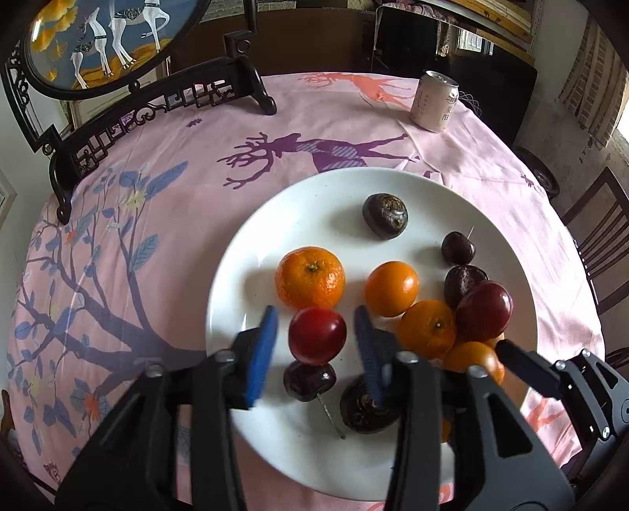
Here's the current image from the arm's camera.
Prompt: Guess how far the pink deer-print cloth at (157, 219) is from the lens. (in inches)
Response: approximately 8.2 inches

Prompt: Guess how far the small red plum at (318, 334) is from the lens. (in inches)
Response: approximately 4.0 inches

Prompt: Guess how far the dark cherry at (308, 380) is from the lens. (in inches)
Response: approximately 4.8 inches

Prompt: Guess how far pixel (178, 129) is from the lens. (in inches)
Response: approximately 12.1 inches

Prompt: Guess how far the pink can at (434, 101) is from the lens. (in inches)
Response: approximately 10.6 inches

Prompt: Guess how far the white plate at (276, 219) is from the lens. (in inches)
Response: approximately 7.1 inches

